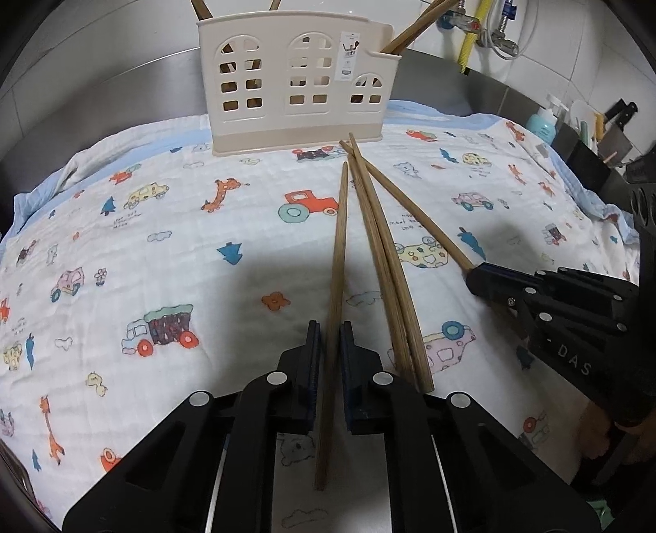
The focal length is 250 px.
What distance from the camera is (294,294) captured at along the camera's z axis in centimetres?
14.0

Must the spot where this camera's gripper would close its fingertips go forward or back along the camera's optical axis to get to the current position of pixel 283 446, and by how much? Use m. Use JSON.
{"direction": "back", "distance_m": 0.038}

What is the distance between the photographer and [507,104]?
1.332 ft

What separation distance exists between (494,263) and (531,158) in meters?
0.382

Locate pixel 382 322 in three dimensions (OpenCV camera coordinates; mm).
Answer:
(29, 31, 136)

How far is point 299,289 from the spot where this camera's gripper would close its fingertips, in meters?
0.030

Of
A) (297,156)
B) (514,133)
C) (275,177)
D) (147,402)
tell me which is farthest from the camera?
(514,133)

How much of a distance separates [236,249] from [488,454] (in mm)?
165

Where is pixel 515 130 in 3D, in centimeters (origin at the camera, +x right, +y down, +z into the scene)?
(37.9, -27.5, 35.9)

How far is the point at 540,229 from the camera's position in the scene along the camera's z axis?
0.691 ft

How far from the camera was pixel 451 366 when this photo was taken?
0.399 feet

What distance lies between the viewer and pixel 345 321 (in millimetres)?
134

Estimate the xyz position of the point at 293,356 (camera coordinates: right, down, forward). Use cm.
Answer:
(-1.5, 3.7, 9.7)

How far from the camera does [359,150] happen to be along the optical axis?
23.2cm

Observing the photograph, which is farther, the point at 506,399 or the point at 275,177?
the point at 275,177

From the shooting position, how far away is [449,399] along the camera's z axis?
2.61 inches

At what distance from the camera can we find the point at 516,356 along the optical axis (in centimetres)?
12.5

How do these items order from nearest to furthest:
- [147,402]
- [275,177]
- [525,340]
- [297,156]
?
[147,402]
[525,340]
[275,177]
[297,156]

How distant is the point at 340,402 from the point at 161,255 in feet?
0.477

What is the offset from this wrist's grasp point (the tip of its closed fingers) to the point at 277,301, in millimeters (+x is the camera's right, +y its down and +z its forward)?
(-29, -15, 6)

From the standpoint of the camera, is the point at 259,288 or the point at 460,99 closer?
the point at 259,288

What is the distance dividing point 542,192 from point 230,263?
1.367 ft

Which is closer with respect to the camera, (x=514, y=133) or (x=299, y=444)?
(x=299, y=444)

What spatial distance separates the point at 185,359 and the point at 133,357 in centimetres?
3.6

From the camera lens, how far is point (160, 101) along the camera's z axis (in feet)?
0.700

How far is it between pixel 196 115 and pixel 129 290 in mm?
249

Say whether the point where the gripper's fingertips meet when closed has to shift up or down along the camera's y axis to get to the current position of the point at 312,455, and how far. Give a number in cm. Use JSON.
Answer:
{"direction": "down", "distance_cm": 5.2}
